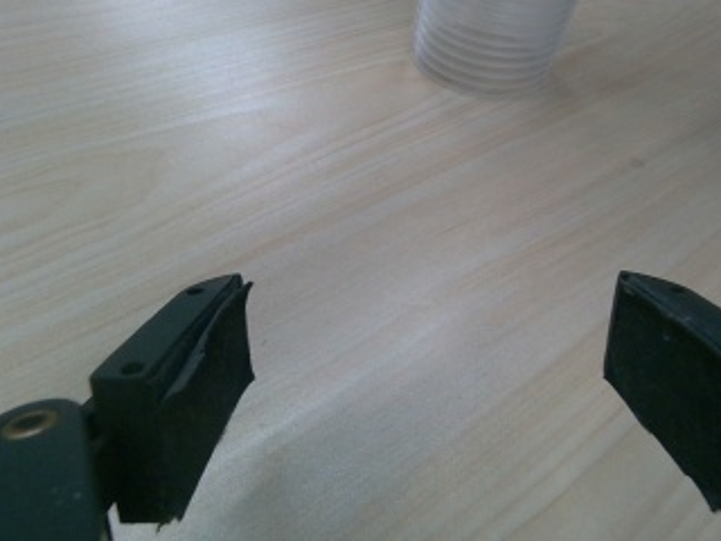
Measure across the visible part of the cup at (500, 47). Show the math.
Actual size: about 6.6 cm
Edges: (415, 47), (557, 47)
Size in the image = 557 - 415 = 142 px
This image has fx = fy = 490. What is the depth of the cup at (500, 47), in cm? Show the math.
Distance from the camera = focal length * actual size / size in the image = 490 * 6.6 / 142 = 22.8 cm
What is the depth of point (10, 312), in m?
0.14
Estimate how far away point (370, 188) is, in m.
0.19
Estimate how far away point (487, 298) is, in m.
0.16
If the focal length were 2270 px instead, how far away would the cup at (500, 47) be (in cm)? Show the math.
Distance from the camera = focal length * actual size / size in the image = 2270 * 6.6 / 142 = 105.5 cm
